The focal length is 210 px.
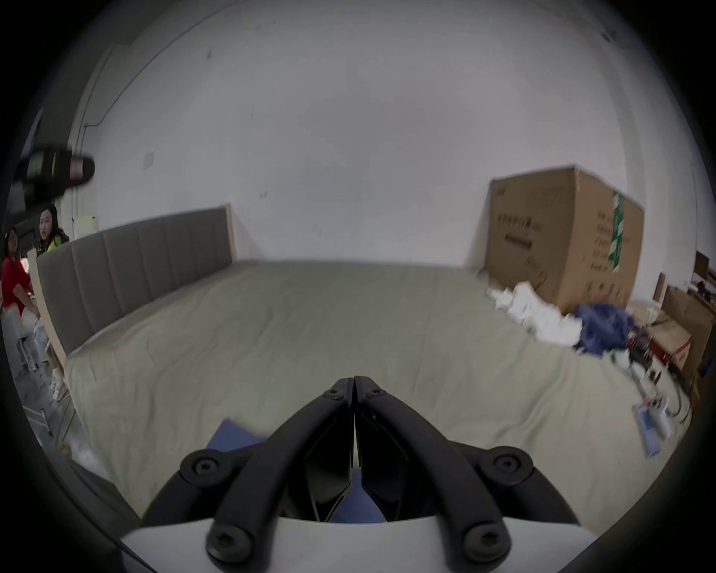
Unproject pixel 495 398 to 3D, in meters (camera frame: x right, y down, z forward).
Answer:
(0.236, 0.192, 0.283)

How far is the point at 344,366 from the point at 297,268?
711mm

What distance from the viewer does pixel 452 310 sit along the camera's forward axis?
595mm

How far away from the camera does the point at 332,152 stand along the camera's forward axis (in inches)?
37.66

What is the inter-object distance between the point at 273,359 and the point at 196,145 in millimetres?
1662

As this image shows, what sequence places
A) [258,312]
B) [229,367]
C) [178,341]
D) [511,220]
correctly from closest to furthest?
[229,367], [178,341], [258,312], [511,220]

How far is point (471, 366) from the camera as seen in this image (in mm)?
368

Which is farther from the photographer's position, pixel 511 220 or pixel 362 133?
pixel 362 133

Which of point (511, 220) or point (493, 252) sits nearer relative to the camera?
point (511, 220)

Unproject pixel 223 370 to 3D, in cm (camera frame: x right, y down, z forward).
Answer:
(-26.5, 16.5, 34.4)

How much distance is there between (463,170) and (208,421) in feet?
4.205

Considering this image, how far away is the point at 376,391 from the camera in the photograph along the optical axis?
0.288 feet

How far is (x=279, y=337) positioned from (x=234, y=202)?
111.2cm

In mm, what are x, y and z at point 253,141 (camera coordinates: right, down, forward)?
(-631, -875, 975)

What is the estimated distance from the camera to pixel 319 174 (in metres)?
1.010

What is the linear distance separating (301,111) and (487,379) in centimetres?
138.7

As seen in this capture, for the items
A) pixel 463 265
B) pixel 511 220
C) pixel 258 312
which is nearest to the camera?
pixel 258 312

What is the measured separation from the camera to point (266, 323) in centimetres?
51.6

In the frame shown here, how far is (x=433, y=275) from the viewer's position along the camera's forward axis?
897 mm

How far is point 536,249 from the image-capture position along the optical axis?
0.583m

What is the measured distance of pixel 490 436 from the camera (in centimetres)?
21.8

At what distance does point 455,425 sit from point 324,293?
21.78 inches

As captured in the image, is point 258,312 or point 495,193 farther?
point 495,193
